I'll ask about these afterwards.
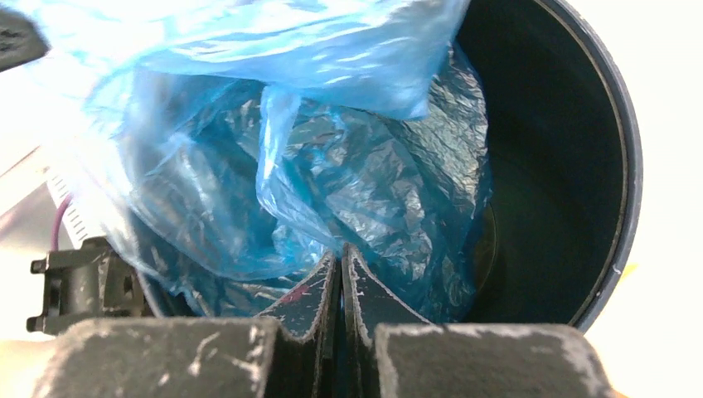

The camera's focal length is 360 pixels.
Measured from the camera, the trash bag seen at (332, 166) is 17.4 centimetres away.
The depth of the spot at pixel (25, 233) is 50.1 centimetres.
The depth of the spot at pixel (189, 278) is 16.3 centimetres.
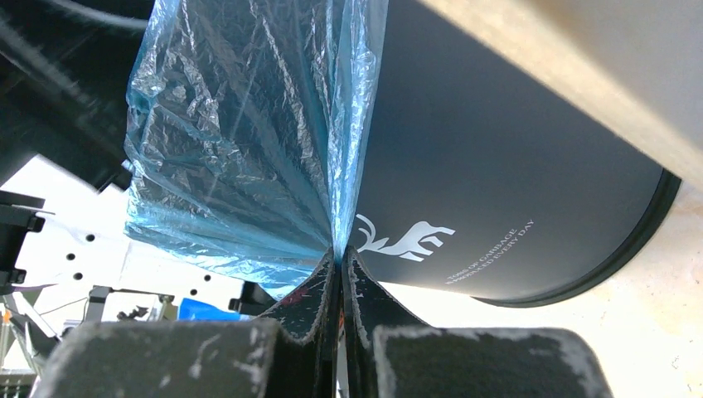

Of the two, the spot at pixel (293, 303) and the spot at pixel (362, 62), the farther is the spot at pixel (362, 62).
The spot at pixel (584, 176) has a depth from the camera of 16.9 centimetres.
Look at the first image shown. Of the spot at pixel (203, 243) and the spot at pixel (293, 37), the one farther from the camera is the spot at pixel (203, 243).
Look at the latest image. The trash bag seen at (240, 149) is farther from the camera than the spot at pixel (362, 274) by 2.4 centimetres.
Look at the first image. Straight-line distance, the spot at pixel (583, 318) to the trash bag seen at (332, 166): 11.9 centimetres.
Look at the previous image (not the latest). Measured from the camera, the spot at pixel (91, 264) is 30.8 centimetres away.
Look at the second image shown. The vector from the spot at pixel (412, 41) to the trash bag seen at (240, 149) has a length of 7.0 centimetres.
